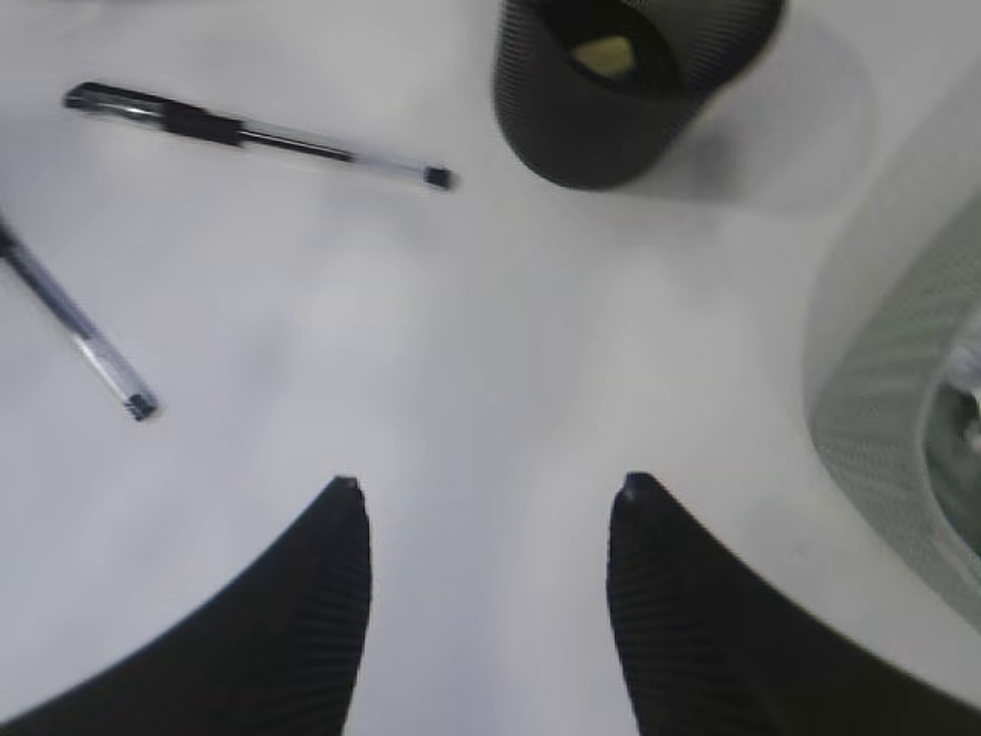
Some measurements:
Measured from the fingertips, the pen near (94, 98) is 262mm away.
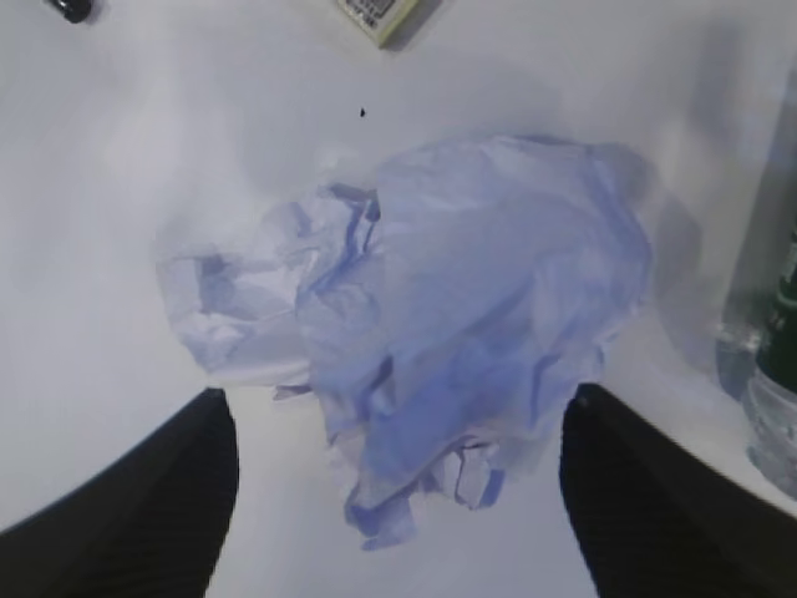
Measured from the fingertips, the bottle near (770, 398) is 106mm away.
